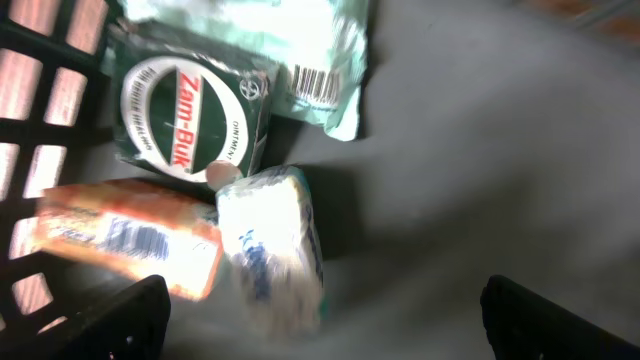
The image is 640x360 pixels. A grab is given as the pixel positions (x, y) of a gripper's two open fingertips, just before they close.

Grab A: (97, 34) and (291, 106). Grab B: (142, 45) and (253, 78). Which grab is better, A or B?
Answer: A

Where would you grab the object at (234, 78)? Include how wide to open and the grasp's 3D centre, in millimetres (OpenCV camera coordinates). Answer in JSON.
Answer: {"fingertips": [[90, 34], [301, 94]], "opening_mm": 89, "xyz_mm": [-52, -48, 132]}

